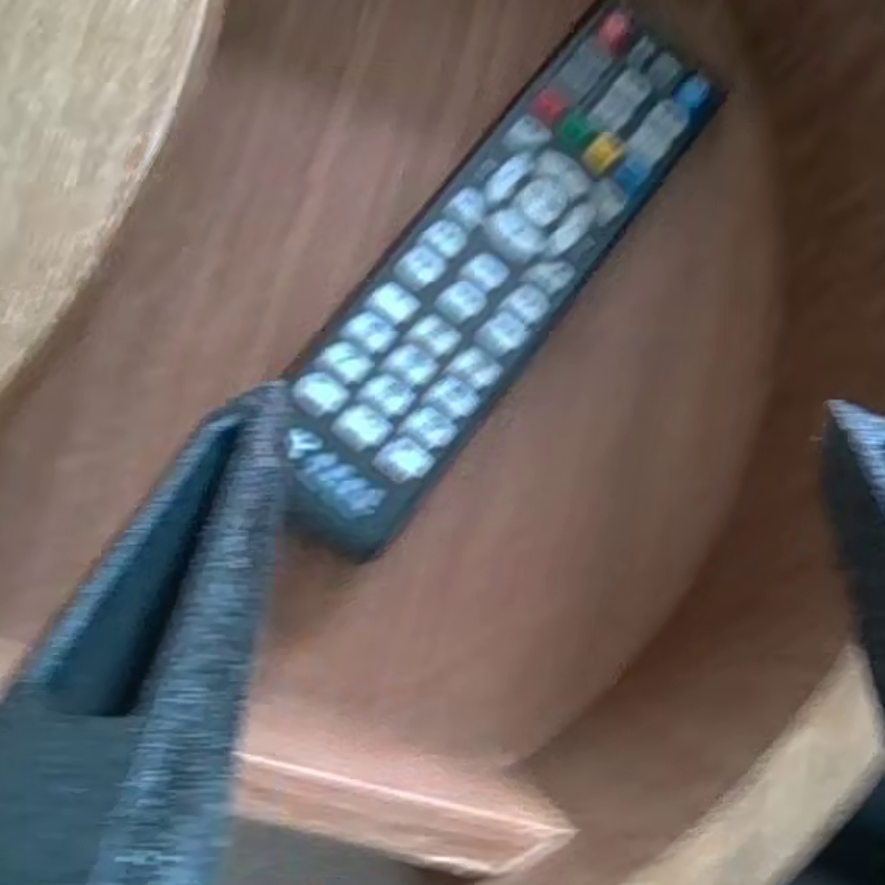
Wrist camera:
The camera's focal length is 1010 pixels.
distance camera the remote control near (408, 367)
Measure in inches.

About 10.9 inches

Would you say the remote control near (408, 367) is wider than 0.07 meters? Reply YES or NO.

NO

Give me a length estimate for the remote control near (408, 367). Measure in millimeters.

About 177 millimeters

